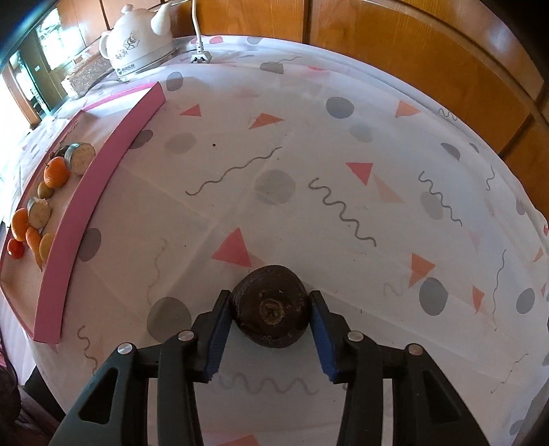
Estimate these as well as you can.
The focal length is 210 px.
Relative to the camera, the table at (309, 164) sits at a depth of 0.163m.
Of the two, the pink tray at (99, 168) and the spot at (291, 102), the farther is the spot at (291, 102).
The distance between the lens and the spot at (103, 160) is 0.136m.
